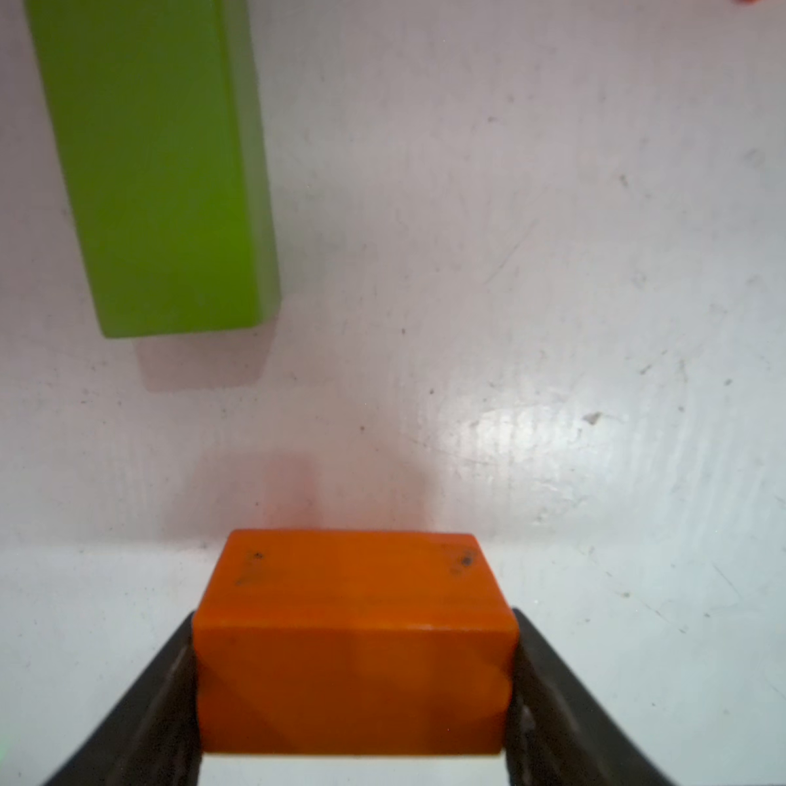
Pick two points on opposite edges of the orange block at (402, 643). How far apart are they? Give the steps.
Physical size: about 5.9 cm
Edges: (193, 640), (516, 646)
Size in pixels = sqrt((516 - 193)^2 + (646 - 640)^2) = 323 px
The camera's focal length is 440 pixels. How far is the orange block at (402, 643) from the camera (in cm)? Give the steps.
Distance from the camera = focal length * physical size / size in pixels = 440 * 5.9 / 323 = 8.0 cm
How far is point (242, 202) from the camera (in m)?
0.073
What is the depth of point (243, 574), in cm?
9.1
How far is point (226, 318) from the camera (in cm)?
7.7
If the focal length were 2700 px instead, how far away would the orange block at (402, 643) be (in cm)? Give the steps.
Distance from the camera = focal length * physical size / size in pixels = 2700 * 5.9 / 323 = 49.3 cm
